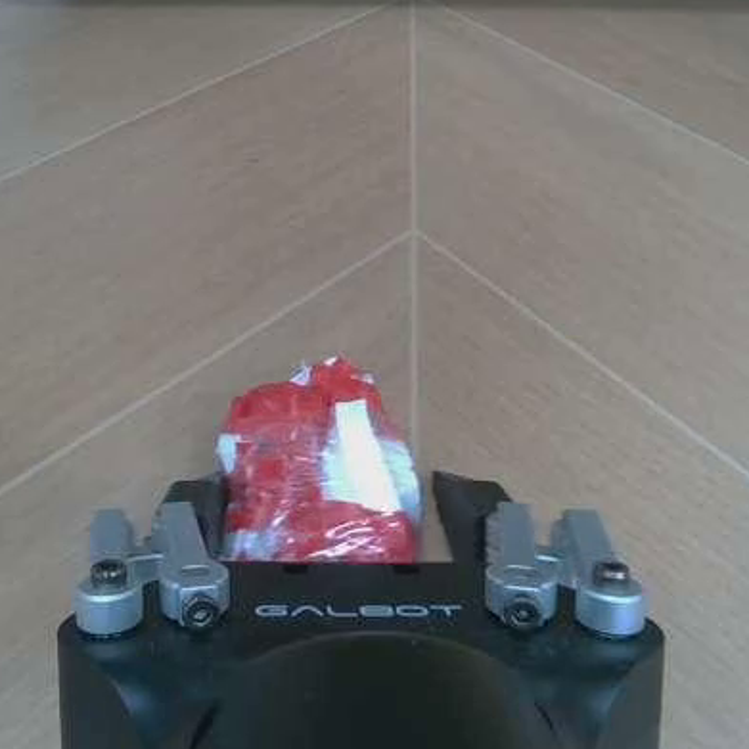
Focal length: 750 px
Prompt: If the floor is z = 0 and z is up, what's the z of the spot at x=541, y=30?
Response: approx. 0 mm

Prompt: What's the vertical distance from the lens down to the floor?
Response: approx. 210 mm

